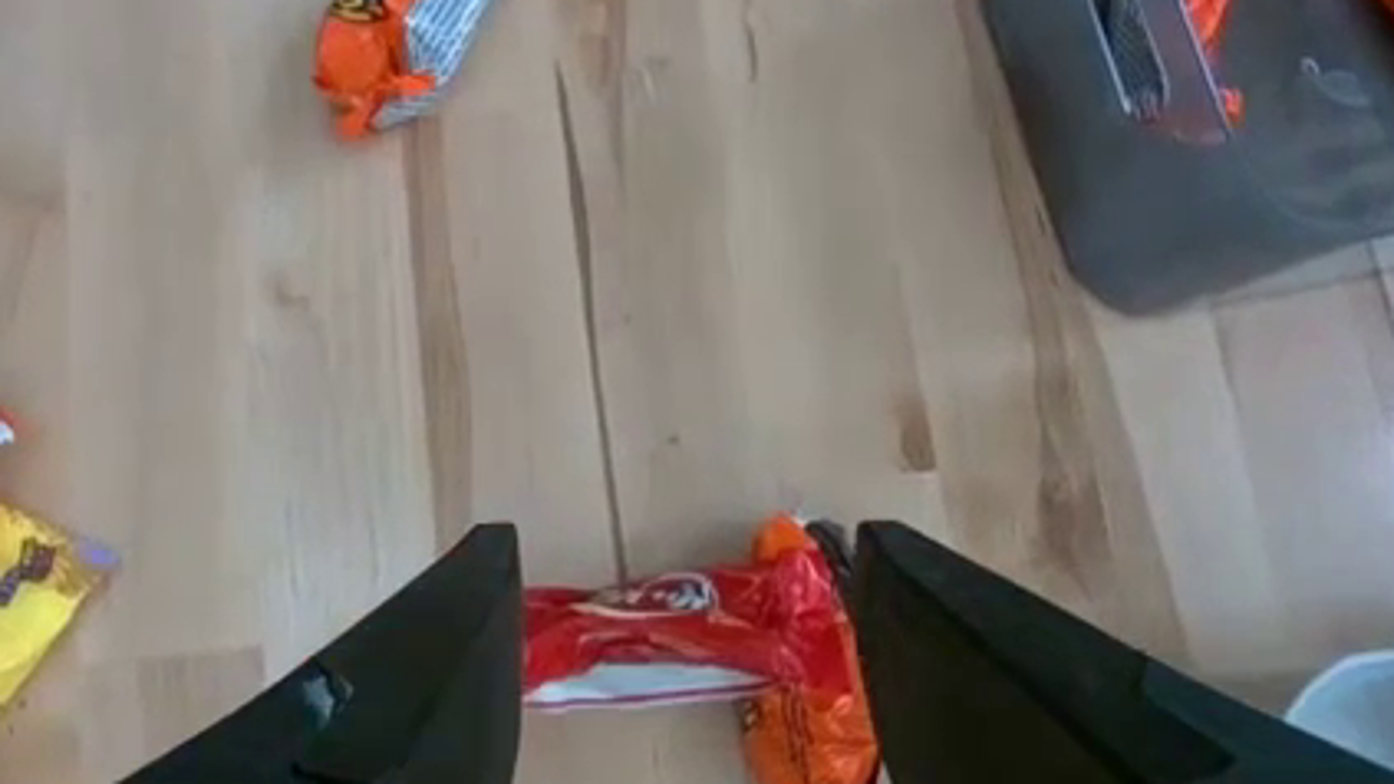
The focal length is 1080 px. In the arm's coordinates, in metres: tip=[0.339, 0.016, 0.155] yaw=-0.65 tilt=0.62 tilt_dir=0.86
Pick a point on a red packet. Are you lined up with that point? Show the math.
Red packet: pixel (670, 640)
Going straight down, the gripper lands at: (636, 635)
Error right in the image ≈ 0.007 m
Error up in the image ≈ -0.001 m
Image right, in the arm's axes = (cos(yaw), sin(yaw)) = (cos(-0.65), sin(-0.65)) = (0.796, -0.605)
Image up, in the arm's axes = (-sin(yaw), cos(yaw)) = (0.605, 0.796)
Move = error right × image right + error up × image up = 0.007 × (0.796, -0.605) + (-0.001) × (0.605, 0.796) = (0.005, -0.005) m
New position = tip + move = (0.339, 0.016) + (0.005, -0.005) = (0.344, 0.011) m
Length of the move = √(0.005² + (-0.005)²) = 0.007 m
Lined up (within 0.02 m)? 0.007 < 0.02, so yes
